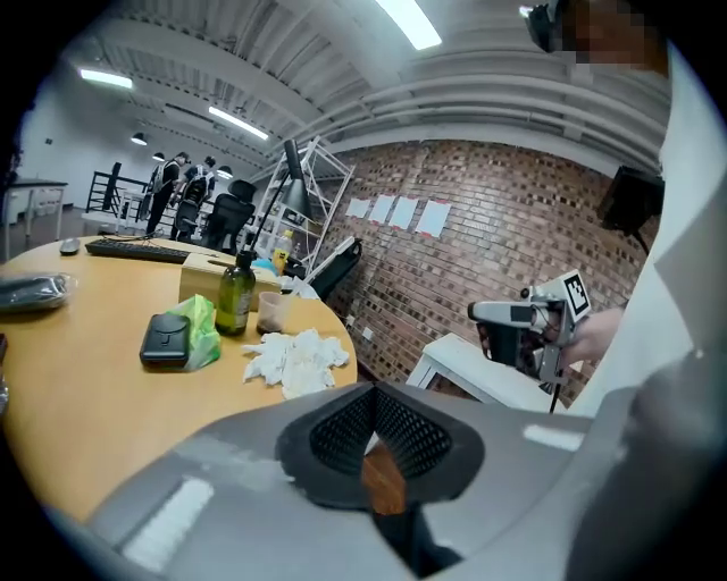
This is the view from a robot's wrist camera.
tissues (x, y): [297, 356]
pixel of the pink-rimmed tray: not in this picture
